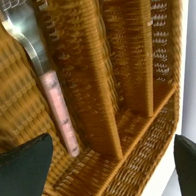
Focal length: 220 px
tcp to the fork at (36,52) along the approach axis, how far Approximately 74 mm.
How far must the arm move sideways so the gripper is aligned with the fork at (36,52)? It comes to 65 mm left.
